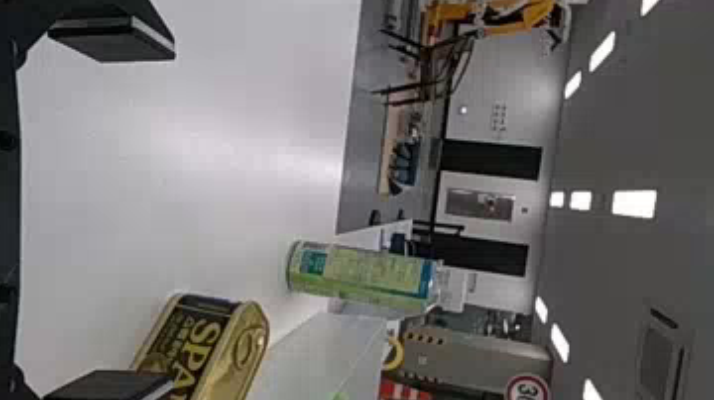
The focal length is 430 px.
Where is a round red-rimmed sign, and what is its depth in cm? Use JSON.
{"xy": [524, 395], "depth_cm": 449.5}
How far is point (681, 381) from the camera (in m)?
3.257
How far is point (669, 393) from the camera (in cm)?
340.7
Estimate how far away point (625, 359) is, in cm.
441.4
